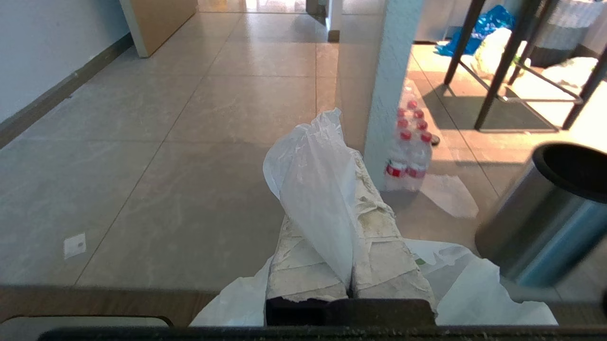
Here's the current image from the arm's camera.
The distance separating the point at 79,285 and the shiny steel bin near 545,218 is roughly 113 cm.
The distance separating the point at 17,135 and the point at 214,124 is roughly 79 cm.
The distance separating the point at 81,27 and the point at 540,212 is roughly 211 cm.
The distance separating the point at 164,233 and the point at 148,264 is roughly 10 cm.
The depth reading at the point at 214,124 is 133 cm.
